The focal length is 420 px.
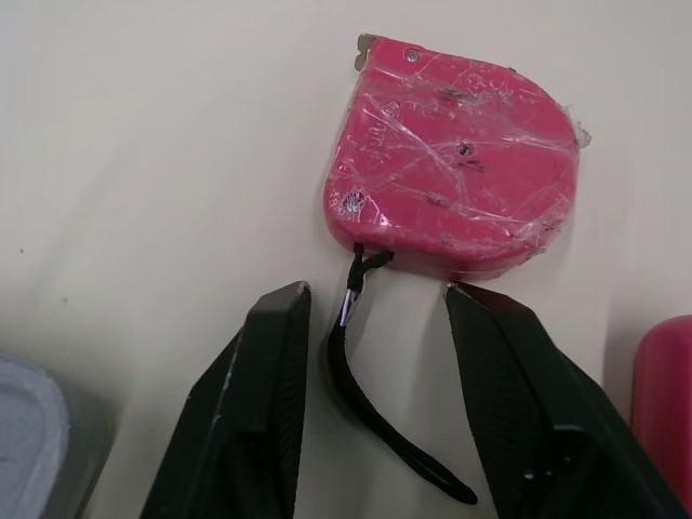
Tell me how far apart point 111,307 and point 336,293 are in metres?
0.055

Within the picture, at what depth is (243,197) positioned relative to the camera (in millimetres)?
115

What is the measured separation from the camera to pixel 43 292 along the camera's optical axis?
104mm

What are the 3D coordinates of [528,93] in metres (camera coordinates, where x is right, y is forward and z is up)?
(0.050, 0.113, 0.046)

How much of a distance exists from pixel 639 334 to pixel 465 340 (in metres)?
0.047

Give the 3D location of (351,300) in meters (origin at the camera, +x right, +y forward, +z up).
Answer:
(0.002, 0.101, -0.009)

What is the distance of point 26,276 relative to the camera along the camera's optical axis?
106 mm

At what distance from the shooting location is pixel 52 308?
10.2 centimetres

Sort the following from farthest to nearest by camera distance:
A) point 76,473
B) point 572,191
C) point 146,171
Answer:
point 146,171 → point 572,191 → point 76,473

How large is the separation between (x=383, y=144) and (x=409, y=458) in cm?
7.4

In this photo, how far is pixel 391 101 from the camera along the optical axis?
0.111 meters

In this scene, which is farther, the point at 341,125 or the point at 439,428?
the point at 341,125

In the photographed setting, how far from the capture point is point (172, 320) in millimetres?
101

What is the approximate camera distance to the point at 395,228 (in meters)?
0.094

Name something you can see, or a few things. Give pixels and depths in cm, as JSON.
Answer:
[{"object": "pink tape measure", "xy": [453, 178], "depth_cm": 10.1}]

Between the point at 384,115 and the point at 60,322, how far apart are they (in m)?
0.095

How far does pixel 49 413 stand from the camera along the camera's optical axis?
0.243 feet

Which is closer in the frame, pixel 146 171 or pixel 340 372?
pixel 340 372
